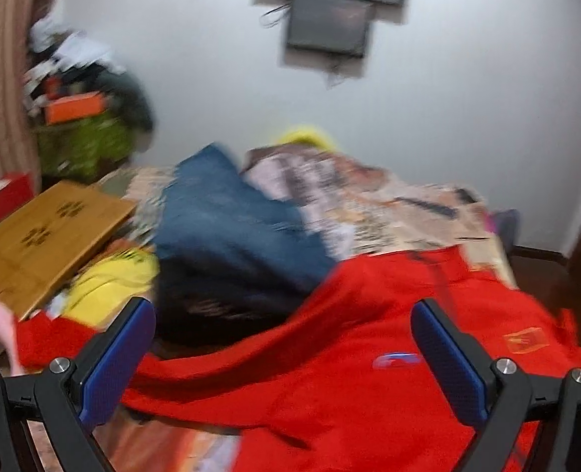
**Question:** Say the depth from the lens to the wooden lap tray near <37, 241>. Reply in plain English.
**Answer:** Looking through the camera, the wooden lap tray near <37, 241> is about 20.2 inches away.

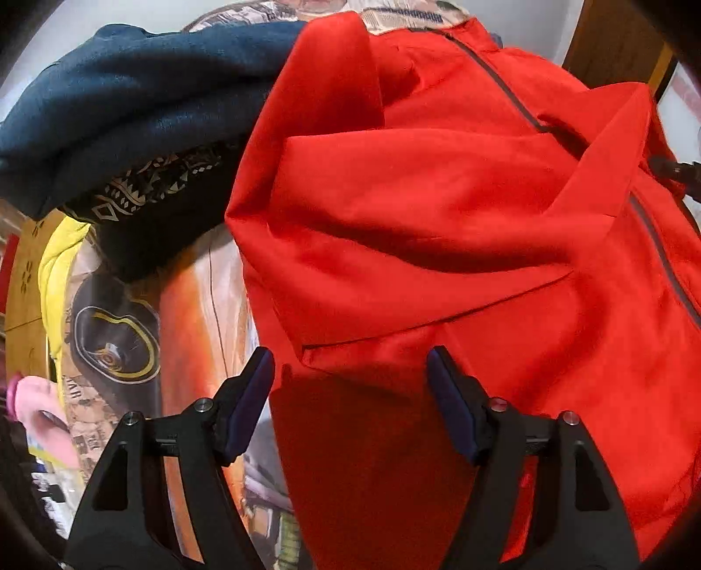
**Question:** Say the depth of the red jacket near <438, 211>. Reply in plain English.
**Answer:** Looking through the camera, the red jacket near <438, 211> is about 5.0 inches away.

